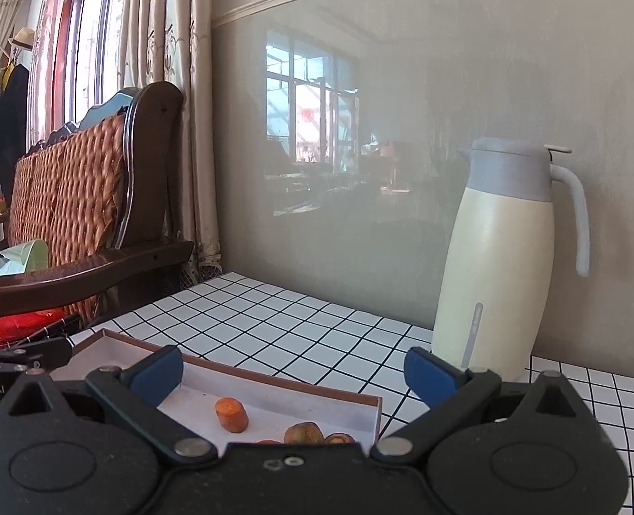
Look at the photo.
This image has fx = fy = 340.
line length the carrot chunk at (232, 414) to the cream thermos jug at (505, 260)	29.9 centimeters
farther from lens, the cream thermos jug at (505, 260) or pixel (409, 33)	pixel (409, 33)
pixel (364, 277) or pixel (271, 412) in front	pixel (271, 412)
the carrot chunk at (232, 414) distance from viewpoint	27.6 centimeters
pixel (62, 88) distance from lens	139.1 centimeters
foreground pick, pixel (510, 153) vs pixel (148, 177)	pixel (510, 153)
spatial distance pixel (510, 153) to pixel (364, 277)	32.5 centimeters
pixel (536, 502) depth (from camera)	3.6 centimeters
